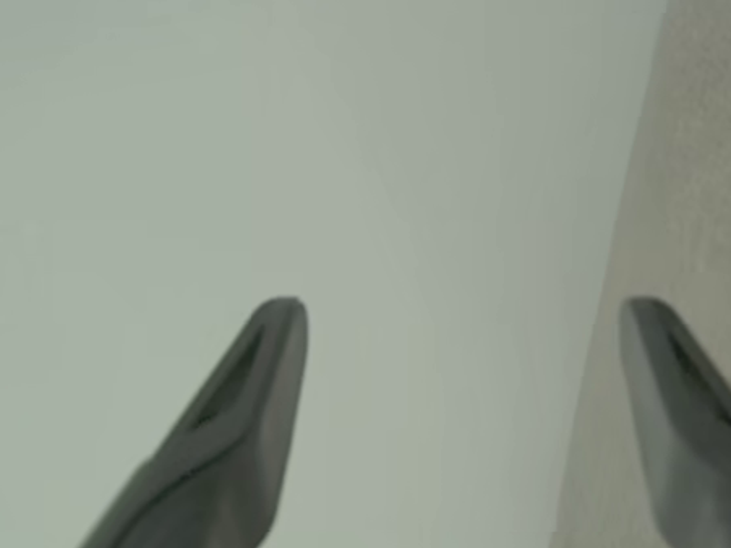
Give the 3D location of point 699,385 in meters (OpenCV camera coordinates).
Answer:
(0.038, 0.013, 0.087)

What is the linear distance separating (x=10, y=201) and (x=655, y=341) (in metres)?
0.71

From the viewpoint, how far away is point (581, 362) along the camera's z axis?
77.0cm

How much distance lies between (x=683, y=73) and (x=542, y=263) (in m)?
0.38

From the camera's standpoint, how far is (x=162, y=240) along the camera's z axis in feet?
2.39

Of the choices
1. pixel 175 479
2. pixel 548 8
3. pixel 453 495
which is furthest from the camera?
pixel 453 495

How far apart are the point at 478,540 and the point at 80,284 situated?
53.2 centimetres

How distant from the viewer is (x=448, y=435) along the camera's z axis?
0.84 meters

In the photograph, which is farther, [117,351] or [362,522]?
[362,522]

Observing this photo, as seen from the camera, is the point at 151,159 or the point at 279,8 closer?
the point at 279,8

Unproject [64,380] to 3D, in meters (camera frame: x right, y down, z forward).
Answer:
(-0.300, 0.106, 0.824)

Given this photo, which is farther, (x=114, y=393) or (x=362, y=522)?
(x=362, y=522)

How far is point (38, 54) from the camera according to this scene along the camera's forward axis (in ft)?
2.11

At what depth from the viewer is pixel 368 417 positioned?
83.0 cm

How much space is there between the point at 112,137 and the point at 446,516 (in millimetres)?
549

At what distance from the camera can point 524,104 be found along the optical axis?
62.9cm

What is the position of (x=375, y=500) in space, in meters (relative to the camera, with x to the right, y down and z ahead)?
(0.012, 0.257, 0.900)

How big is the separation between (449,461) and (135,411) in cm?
33.5

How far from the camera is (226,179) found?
2.261 feet

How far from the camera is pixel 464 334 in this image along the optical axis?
76.3cm

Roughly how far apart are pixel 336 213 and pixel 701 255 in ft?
1.40

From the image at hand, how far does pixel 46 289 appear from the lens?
761mm

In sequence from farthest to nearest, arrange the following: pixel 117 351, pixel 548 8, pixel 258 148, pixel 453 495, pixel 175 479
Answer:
pixel 453 495 → pixel 117 351 → pixel 258 148 → pixel 548 8 → pixel 175 479
